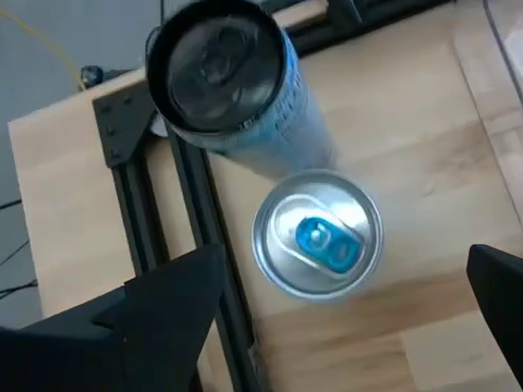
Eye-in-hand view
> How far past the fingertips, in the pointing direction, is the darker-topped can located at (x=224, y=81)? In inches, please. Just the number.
1.4
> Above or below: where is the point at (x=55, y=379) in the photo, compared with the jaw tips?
below
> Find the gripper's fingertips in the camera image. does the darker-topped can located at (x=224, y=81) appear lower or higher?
higher
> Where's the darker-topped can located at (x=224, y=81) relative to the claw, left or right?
left
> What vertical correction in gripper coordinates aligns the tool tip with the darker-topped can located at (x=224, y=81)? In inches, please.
up: 2.1
